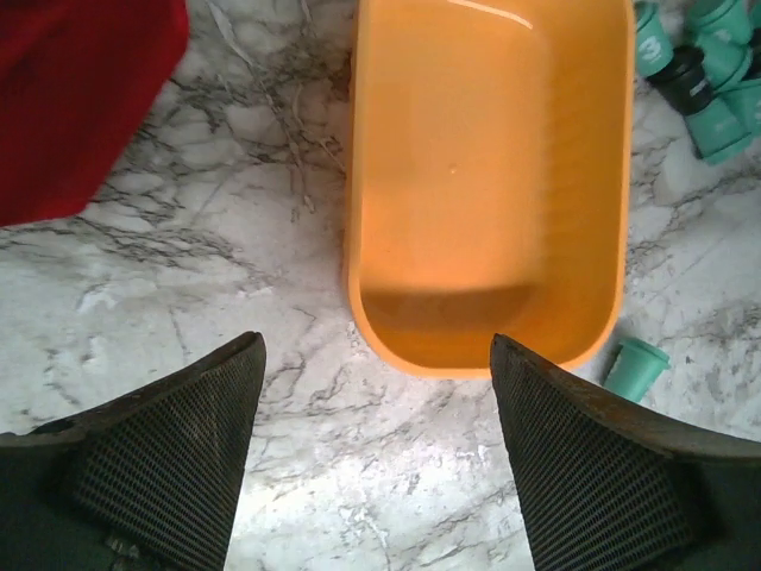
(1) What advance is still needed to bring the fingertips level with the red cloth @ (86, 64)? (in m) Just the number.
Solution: 0.156
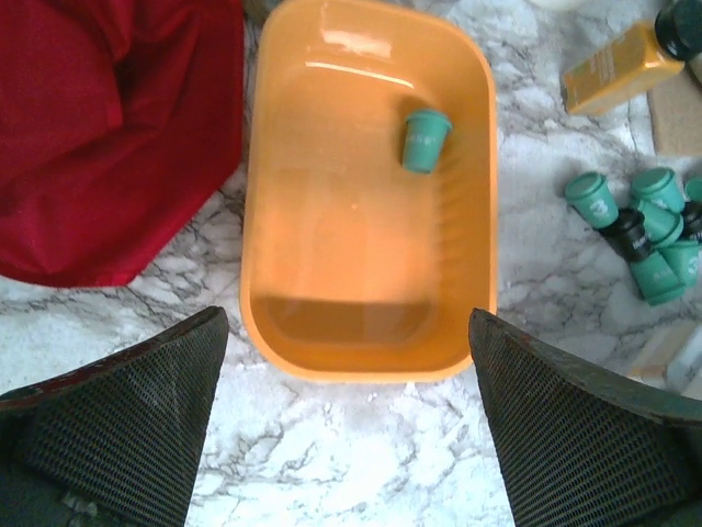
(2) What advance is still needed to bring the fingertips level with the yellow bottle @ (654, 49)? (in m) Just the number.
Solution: 0.246
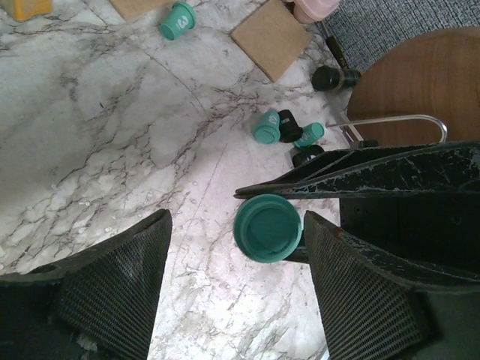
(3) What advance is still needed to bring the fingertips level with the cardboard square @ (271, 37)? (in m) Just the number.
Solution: 0.405
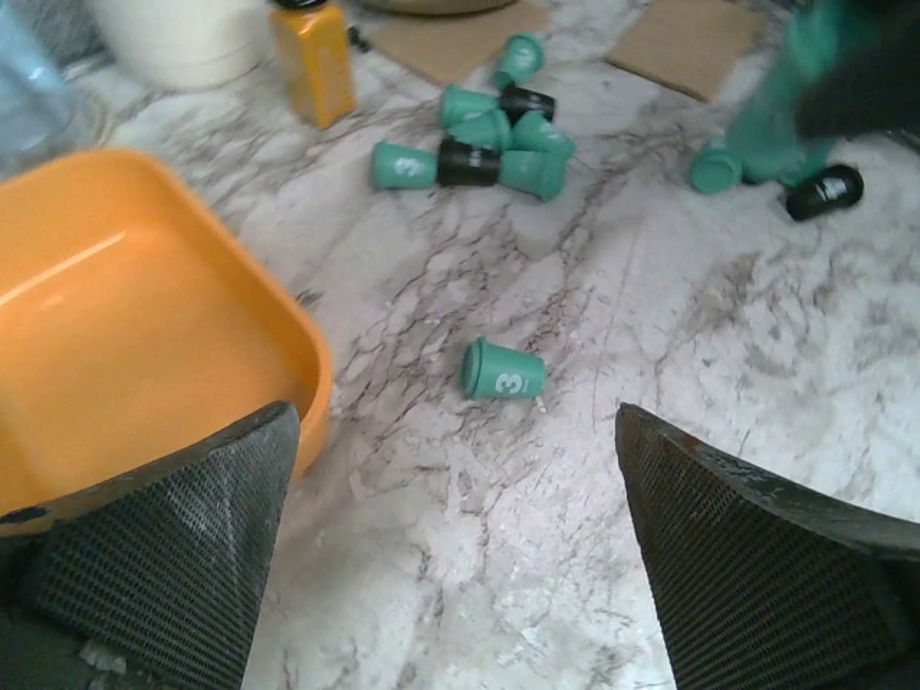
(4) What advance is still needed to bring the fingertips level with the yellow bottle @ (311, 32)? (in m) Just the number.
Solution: 0.325
